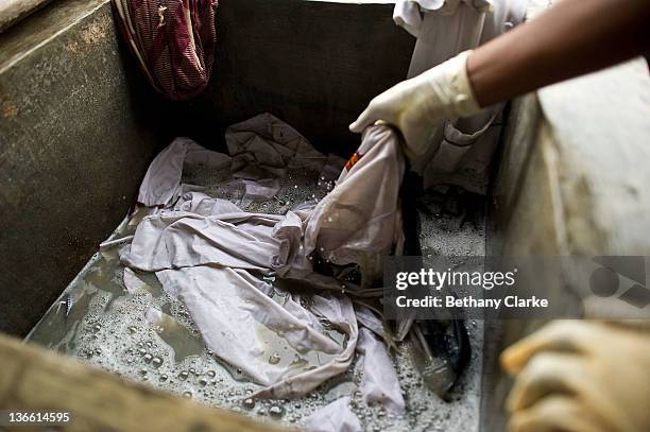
(1) Width of the white rubber glove at (x=423, y=104) please.
Solution: 8.6 cm
(2) Give me the depth of the white rubber glove at (x=423, y=104).
Solution: 75.0 cm
